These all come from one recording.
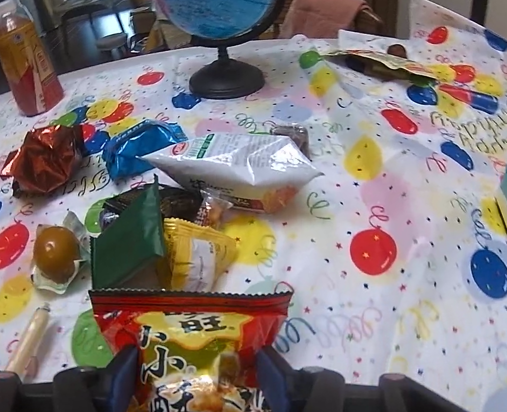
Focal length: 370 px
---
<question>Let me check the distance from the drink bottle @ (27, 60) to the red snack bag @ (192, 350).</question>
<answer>distance from the drink bottle @ (27, 60) to the red snack bag @ (192, 350) is roughly 484 millimetres</answer>
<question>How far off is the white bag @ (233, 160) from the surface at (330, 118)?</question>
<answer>The distance separating the surface at (330, 118) and the white bag @ (233, 160) is roughly 164 millimetres.</answer>
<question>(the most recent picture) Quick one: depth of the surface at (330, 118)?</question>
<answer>Measured from the camera, the surface at (330, 118) is 384 millimetres away.</answer>
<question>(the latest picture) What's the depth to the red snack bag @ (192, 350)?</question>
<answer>Along the camera's viewing axis, the red snack bag @ (192, 350) is 127 millimetres out.</answer>
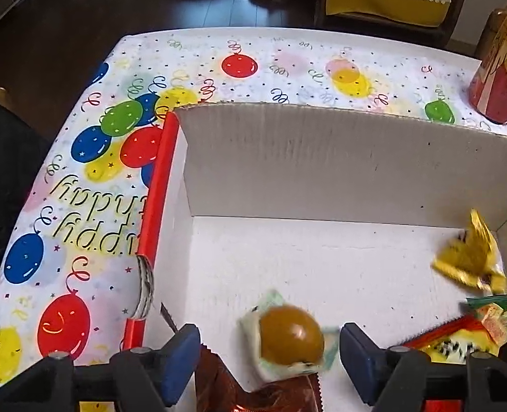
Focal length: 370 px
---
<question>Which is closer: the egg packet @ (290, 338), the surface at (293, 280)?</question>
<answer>Between the surface at (293, 280) and the egg packet @ (290, 338), the nearer to the camera turns out to be the egg packet @ (290, 338).</answer>
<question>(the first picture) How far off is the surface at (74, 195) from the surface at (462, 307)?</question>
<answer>From the surface at (462, 307) to the surface at (74, 195) it is 342 millimetres.</answer>
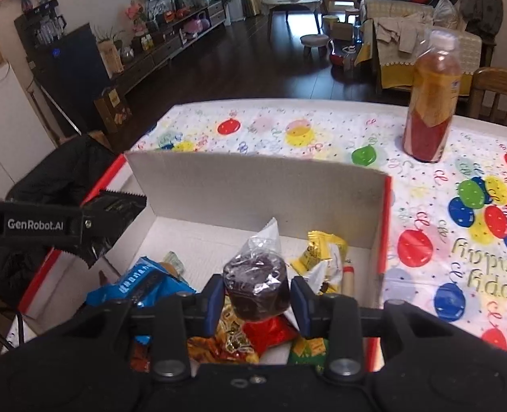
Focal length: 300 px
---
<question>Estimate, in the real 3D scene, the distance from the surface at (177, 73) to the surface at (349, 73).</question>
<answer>Measured in 3D, the distance from the surface at (177, 73) to the surface at (349, 73) is 1666 millimetres.</answer>
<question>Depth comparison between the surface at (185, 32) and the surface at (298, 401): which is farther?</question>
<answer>Ranking the surface at (185, 32) and the surface at (298, 401) by depth, the farther comes out as the surface at (185, 32).</answer>
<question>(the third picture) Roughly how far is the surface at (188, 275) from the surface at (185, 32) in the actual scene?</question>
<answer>Between the surface at (188, 275) and the surface at (185, 32), the distance is 3546 millimetres.</answer>
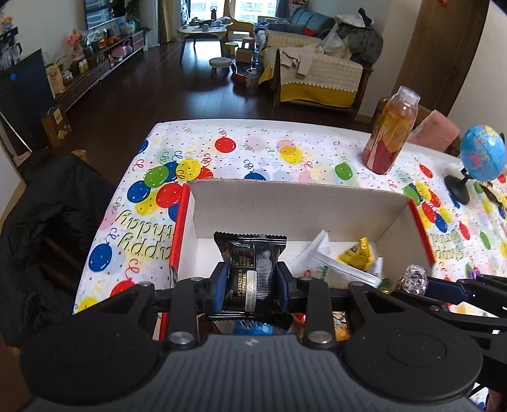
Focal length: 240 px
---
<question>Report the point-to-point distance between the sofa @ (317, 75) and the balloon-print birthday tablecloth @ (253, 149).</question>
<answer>From the sofa @ (317, 75) to the balloon-print birthday tablecloth @ (253, 149) it is 1601 millimetres.</answer>
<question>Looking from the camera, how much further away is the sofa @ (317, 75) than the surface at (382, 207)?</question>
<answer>Compared with the surface at (382, 207), the sofa @ (317, 75) is farther from the lens by 1345 millimetres.</answer>
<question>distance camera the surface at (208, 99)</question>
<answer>In camera coordinates, the surface at (208, 99) has a depth of 2029 millimetres.</answer>
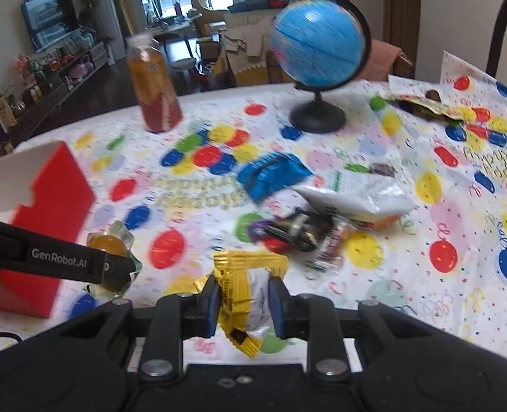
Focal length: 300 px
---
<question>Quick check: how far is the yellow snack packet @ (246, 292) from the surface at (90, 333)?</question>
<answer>The straight-line distance between the yellow snack packet @ (246, 292) and the surface at (90, 333) is 74 millimetres.</answer>
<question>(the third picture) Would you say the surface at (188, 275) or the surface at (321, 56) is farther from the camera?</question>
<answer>When the surface at (188, 275) and the surface at (321, 56) are compared by camera distance, the farther is the surface at (321, 56).</answer>
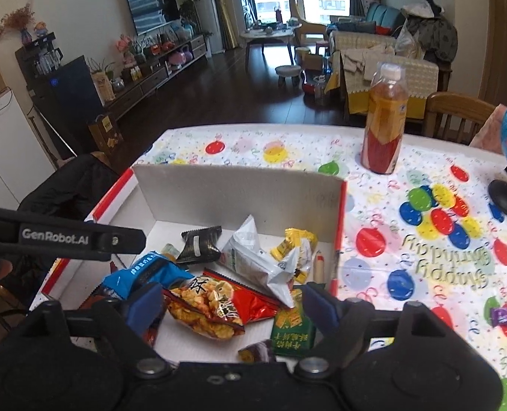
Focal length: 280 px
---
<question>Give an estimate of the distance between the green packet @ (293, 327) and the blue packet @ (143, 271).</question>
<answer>Straight-line distance, the green packet @ (293, 327) to the blue packet @ (143, 271): 167 millimetres.</answer>
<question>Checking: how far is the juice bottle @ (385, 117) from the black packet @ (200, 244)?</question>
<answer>Straight-line distance, the juice bottle @ (385, 117) to the black packet @ (200, 244): 326 millimetres.</answer>
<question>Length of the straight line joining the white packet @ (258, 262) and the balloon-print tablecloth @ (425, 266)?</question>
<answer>The direct distance between the white packet @ (258, 262) and the balloon-print tablecloth @ (425, 266) works out to 224 millimetres.</answer>
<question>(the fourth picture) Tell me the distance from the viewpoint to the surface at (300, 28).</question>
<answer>The surface at (300, 28) sits 2065 millimetres from the camera.</answer>
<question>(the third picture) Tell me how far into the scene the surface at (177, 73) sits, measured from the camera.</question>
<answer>The surface at (177, 73) lies at roughly 2725 millimetres from the camera.</answer>
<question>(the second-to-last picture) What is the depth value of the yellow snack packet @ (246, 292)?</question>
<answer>The estimated depth of the yellow snack packet @ (246, 292) from the camera is 132 millimetres.</answer>
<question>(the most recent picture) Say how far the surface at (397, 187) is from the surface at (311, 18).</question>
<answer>From the surface at (397, 187) to the surface at (311, 18) it is 4726 millimetres.</answer>
